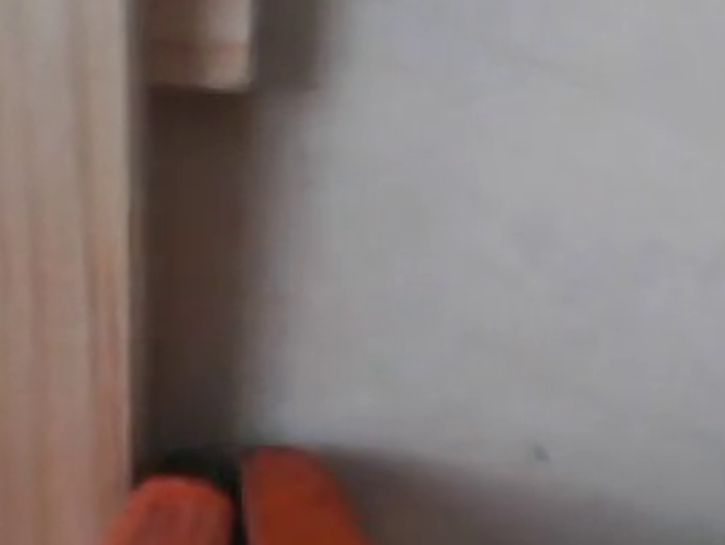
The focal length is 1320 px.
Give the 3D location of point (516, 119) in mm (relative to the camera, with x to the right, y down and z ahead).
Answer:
(13, -13, 116)

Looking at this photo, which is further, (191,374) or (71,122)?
(191,374)

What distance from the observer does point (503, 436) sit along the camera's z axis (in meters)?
0.121

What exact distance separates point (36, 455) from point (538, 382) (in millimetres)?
44

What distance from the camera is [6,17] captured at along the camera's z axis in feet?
0.327

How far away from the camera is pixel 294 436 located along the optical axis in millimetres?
123

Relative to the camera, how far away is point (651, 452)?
120mm

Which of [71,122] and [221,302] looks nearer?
[71,122]

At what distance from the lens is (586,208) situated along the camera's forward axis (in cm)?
11.7

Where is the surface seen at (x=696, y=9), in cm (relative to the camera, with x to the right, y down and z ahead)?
(2.8, -2.2, 11.3)

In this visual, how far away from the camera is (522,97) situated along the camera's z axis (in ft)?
0.379

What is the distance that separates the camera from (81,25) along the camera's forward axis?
9.9 centimetres

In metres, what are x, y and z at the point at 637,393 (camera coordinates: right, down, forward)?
(0.024, 0.010, 0.119)

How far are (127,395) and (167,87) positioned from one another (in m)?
0.025

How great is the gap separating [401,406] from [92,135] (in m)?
0.039

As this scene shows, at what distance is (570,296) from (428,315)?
12 millimetres

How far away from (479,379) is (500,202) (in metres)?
0.016

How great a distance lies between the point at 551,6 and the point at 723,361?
0.111ft

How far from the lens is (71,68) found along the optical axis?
10.0 cm

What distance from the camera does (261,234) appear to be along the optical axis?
12.0 cm
